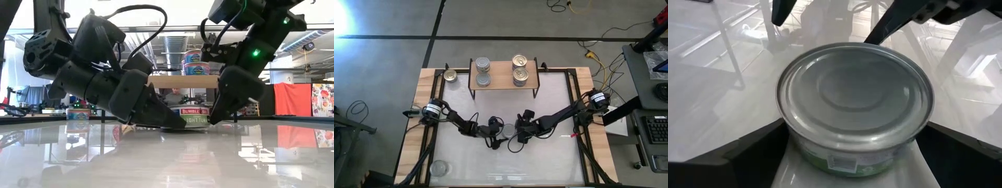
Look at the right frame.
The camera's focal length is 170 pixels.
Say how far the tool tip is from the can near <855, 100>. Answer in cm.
Around 2.7 centimetres, I'd say.
